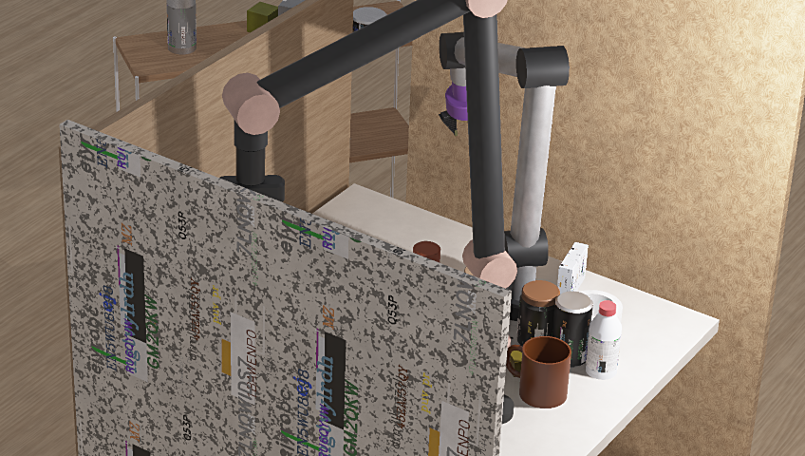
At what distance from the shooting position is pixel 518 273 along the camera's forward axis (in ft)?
12.483

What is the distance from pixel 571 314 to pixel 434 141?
2.624ft

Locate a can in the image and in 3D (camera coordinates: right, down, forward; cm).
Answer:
(573,323), at (29.5, 16.4, 367.0)

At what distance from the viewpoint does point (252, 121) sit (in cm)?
328.2

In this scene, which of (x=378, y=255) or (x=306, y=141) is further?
(x=306, y=141)

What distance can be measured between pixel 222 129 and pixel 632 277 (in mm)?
921

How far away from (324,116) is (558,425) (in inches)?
33.60

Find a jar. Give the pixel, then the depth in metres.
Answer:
(536, 310), 3.711 metres

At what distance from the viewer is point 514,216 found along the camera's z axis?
3.748m

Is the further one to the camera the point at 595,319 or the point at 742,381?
the point at 742,381

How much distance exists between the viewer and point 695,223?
13.367 ft

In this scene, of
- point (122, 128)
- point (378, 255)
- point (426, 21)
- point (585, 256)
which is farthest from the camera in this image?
point (585, 256)

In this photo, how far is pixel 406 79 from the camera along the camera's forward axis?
6.522 meters

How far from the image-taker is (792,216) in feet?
19.402

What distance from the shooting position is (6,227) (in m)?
5.721

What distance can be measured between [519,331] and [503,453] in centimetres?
31.5

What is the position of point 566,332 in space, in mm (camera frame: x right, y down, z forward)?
(283, 180, 3683)

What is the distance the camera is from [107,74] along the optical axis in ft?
21.262

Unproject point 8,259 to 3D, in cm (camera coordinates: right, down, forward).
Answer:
(-103.5, 8.3, 558.7)
